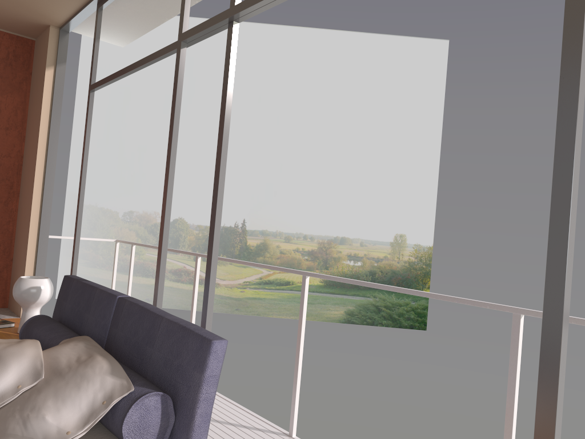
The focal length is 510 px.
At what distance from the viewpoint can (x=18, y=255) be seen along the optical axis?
520cm

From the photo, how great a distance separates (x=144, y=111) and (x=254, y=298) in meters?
9.42

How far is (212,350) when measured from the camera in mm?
1667

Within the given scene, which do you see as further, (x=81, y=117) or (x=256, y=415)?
(x=81, y=117)

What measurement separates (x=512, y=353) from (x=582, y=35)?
133 cm

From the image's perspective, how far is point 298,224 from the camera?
21903mm

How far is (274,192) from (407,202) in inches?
227

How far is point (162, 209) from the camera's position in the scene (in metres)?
2.96

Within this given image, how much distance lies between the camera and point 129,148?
864 inches

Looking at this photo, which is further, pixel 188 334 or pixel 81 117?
pixel 81 117

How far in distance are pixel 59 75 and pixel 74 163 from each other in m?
18.3

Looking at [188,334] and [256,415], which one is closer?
[188,334]

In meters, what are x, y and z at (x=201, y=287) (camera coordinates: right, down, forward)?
(-3.92, 2.94, 21.80)

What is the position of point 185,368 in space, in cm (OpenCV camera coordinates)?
(-37, 51, 174)

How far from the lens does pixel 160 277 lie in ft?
9.60

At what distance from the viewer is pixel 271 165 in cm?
2197

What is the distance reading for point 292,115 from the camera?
2204cm

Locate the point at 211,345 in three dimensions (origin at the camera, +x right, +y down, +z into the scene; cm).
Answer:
(-27, 41, 167)

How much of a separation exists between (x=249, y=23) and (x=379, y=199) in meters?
9.56

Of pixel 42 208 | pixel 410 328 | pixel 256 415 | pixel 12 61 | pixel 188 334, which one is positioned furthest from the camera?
pixel 410 328

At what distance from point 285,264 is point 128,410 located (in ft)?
66.6

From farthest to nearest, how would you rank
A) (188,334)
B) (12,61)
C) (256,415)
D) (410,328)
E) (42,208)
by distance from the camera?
(410,328) > (12,61) > (42,208) > (256,415) > (188,334)

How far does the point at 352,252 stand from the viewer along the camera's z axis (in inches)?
862
